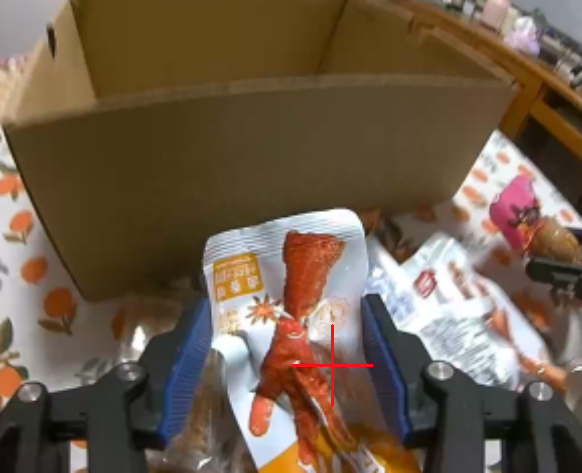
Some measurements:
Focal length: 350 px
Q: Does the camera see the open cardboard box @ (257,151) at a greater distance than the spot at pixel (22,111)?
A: yes
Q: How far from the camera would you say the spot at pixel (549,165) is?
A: about 130 cm
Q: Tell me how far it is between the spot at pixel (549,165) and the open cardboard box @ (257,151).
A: about 168 cm
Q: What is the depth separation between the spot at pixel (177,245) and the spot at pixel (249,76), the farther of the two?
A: about 18 cm
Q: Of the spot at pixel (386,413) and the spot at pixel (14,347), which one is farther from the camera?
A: the spot at pixel (14,347)
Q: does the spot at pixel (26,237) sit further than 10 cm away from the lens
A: yes
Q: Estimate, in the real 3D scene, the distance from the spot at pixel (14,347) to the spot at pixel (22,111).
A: about 14 cm
